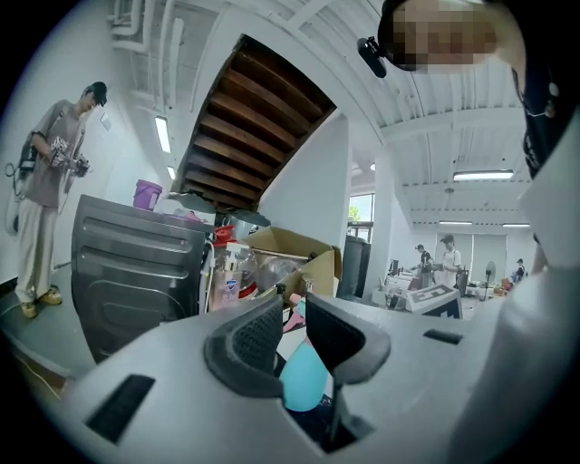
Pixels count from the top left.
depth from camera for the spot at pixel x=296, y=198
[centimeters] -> 163.9
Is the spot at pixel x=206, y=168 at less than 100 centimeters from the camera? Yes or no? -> no
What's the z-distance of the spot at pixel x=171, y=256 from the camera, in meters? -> 0.356
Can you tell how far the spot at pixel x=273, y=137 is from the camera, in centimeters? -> 149.0
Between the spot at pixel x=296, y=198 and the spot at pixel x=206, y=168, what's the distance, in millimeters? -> 1263
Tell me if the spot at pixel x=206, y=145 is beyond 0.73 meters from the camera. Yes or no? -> yes
